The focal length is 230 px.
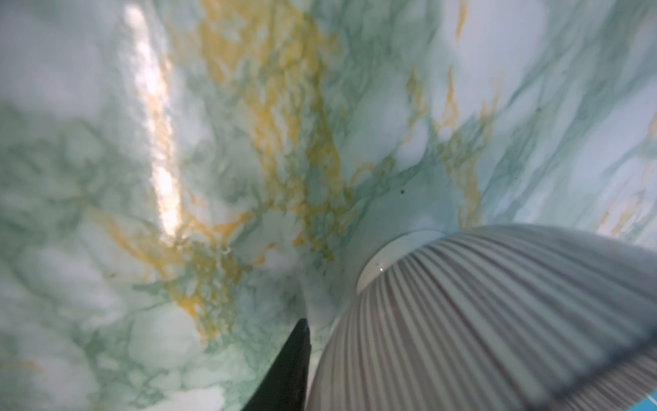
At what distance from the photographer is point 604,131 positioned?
0.313ft

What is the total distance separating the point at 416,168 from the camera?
77 mm

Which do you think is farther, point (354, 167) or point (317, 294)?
point (317, 294)

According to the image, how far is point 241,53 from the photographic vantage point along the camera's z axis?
49 millimetres

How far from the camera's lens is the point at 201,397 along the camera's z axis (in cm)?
10.4

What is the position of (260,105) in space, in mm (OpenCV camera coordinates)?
(-21, -21, 55)

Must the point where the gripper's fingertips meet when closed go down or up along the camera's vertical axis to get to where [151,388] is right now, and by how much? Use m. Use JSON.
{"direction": "down", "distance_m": 0.021}

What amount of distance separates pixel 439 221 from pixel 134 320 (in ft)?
0.366

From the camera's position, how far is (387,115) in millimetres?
65

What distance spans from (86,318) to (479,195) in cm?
13.8

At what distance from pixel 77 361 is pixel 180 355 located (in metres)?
0.028

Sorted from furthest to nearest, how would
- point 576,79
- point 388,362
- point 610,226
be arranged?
1. point 610,226
2. point 576,79
3. point 388,362

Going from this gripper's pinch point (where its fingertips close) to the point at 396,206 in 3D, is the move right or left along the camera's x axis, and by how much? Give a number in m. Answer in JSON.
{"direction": "right", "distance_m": 0.019}

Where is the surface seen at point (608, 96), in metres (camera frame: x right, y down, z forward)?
(0.099, -0.037, 0.086)

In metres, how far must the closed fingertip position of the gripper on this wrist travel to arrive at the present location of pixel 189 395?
0.076

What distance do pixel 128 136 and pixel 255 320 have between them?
0.235 feet

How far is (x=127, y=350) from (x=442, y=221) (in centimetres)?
12.3

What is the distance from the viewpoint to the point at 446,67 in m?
0.063

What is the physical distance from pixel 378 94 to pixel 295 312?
0.273ft

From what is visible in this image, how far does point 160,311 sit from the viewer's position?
7.5 centimetres

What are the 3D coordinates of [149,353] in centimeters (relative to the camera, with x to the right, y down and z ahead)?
(-7.2, 5.2, 8.2)

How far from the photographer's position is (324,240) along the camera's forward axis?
0.081 m

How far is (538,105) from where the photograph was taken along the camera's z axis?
0.259 feet

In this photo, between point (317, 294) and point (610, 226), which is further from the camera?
point (610, 226)

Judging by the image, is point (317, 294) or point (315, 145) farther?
point (317, 294)

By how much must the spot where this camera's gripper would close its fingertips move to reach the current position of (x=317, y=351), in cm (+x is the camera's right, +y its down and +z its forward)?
(-1.4, 2.1, 1.9)

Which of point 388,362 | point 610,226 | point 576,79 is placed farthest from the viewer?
point 610,226
